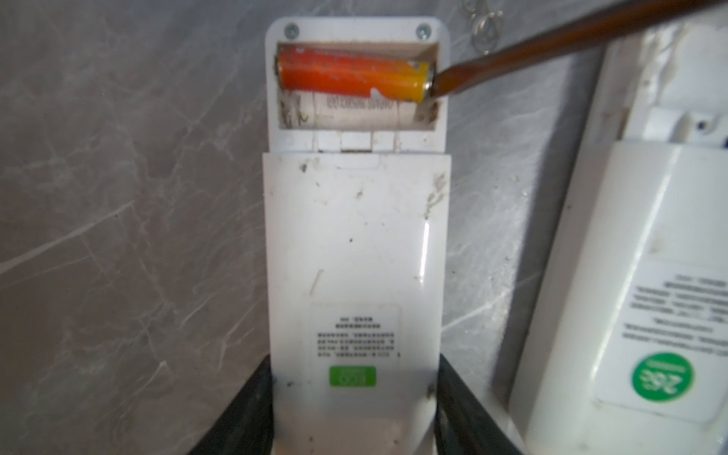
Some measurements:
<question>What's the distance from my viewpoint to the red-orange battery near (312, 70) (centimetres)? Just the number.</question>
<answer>7.1</answer>
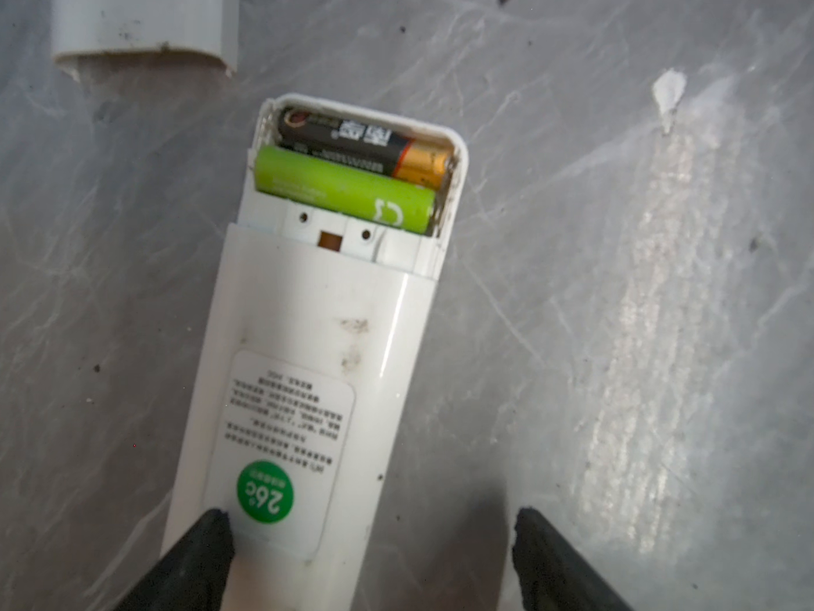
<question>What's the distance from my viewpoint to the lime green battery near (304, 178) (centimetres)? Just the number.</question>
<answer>9.4</answer>
